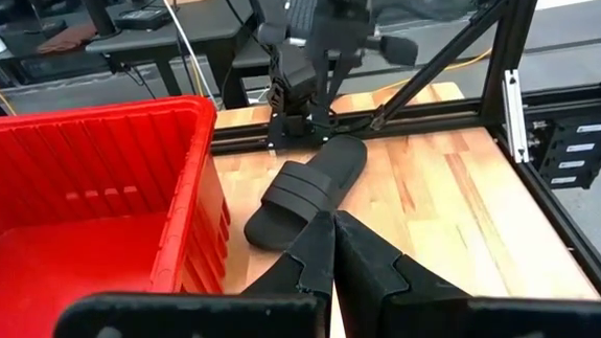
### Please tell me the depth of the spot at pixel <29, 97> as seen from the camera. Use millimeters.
3166 millimeters

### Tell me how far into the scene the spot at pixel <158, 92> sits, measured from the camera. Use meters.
2.676 meters

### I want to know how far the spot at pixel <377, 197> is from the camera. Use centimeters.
55.0 centimeters

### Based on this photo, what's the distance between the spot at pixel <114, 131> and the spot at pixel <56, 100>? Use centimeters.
326.0 centimeters

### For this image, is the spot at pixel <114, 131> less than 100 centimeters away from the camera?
Yes

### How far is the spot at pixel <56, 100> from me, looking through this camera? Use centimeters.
301.4 centimeters

